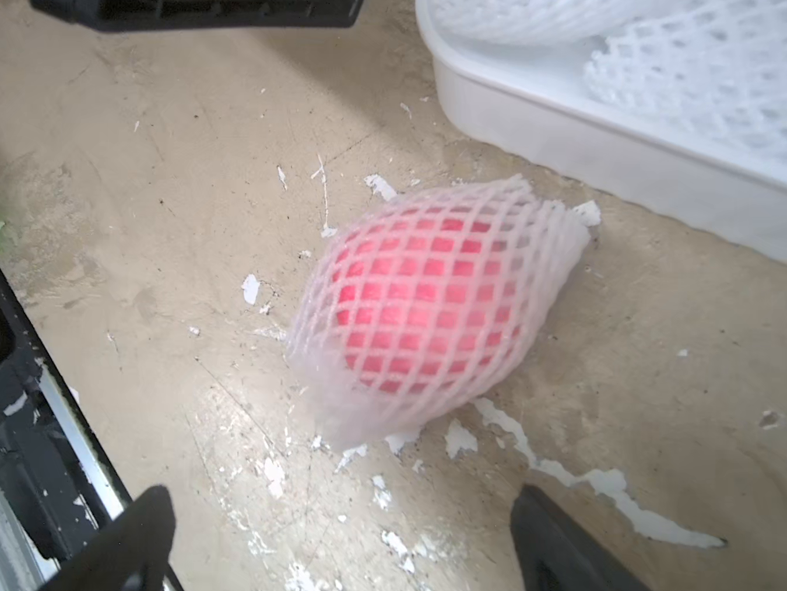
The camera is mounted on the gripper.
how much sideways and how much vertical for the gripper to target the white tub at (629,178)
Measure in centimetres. right 13.0; up 4.9
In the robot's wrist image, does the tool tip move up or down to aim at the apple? up
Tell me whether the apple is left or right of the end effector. right
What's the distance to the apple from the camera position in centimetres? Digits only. 13.8
